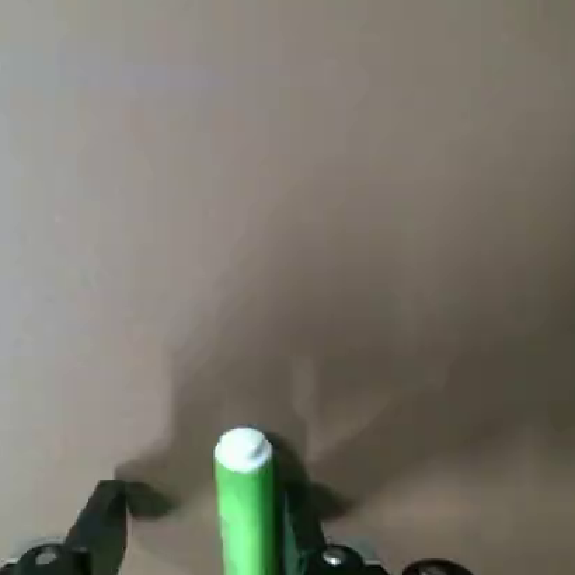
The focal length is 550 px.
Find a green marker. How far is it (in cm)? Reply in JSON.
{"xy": [244, 457], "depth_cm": 13.8}
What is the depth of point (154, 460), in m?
0.151
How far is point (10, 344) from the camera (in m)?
0.140
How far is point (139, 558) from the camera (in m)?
0.163
